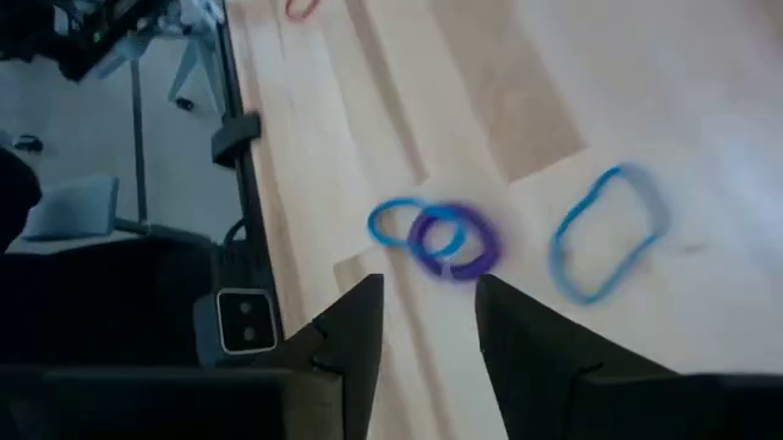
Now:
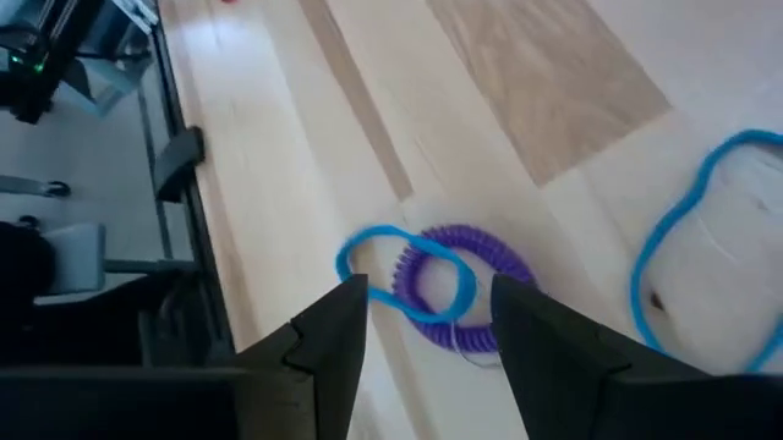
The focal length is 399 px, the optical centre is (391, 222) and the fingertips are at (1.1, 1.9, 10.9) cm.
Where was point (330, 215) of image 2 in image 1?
[363, 188]
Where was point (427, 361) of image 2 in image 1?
[426, 290]
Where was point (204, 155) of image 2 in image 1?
[260, 134]
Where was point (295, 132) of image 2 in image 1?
[341, 127]
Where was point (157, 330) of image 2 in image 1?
[223, 258]
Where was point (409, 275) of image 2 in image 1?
[419, 233]
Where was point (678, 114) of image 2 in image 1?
[589, 151]
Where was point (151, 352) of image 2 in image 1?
[218, 271]
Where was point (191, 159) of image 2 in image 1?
[249, 136]
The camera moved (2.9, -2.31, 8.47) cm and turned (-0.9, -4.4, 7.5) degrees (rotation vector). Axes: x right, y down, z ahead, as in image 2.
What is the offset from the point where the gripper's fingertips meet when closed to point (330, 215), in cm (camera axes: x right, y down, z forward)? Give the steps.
Same point in image 1: (363, 188)
Lens distortion: small
With the camera's turn undone = (363, 188) rotated by (0.9, 4.4, -7.5) degrees = (389, 184)
Disparity in x = 389 − 330 = 59 px
Pixels from centre = 389 − 391 = -2 px
Depth = (focal length × move right − pixels from centre × move ahead) / disparity = (399 × 2.9 − (-2) × 8.47) / 59 = (1157.1 − (-16.94)) / 59 = 1174.04 / 59 = 19.9 cm
Right of the camera = (x − centre x) × depth / focal length = (330 − 391) × 19.9 / 399 = -3.0 cm
Down from the camera = (y − centre y) × depth / focal length = (215 − 222) × 19.9 / 399 = -0.3 cm
From the fingertips = (right, down, depth) − fingertips = (-3.0, -0.3, 19.9) − (1.1, 1.9, 10.9) = (-4.1, -2.2, 9.0) cm
If I closed now, would that point be between the fingertips? no
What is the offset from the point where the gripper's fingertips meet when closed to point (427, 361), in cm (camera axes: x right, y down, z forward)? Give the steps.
Same point in image 1: (426, 290)
Lens distortion: small
With the camera's turn undone = (426, 290) rotated by (0.9, 4.4, -7.5) degrees = (465, 277)
Disparity in y = 277 − 361 = -84 px
Pixels from centre = 277 − 222 = 55 px
Depth = (focal length × move down − pixels from centre × move ahead) / disparity = (399 × (-2.31) − 55 × 8.47) / (-84) = (-921.69 − 465.85) / (-84) = -1387.54 / (-84) = 16.5 cm
Right of the camera = (x − centre x) × depth / focal length = (427 − 391) × 16.5 / 399 = 1.5 cm
Down from the camera = (y − centre y) × depth / focal length = (361 − 222) × 16.5 / 399 = 5.7 cm
From the fingertips = (right, down, depth) − fingertips = (1.5, 5.7, 16.5) − (1.1, 1.9, 10.9) = (0.4, 3.8, 5.6) cm
If I closed now, would that point be between the fingertips? no
